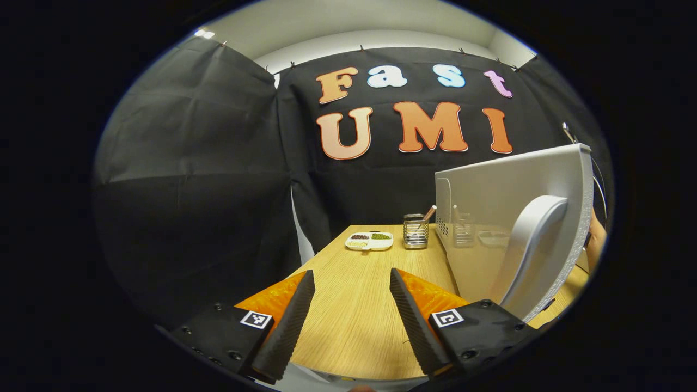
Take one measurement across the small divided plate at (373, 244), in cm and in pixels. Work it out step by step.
Actual size: about 16.3 cm
Edges: (346, 241), (393, 241)
Size in the image = 393 - 346 = 47 px
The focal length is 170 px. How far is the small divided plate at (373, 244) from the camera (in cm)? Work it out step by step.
Depth = focal length * actual size / size in the image = 170 * 16.3 / 47 = 59.0 cm
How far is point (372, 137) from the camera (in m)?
0.838
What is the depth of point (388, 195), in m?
0.873
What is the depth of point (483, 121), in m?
0.640
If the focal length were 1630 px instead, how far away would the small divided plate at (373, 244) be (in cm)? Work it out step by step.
Depth = focal length * actual size / size in the image = 1630 * 16.3 / 47 = 565.3 cm
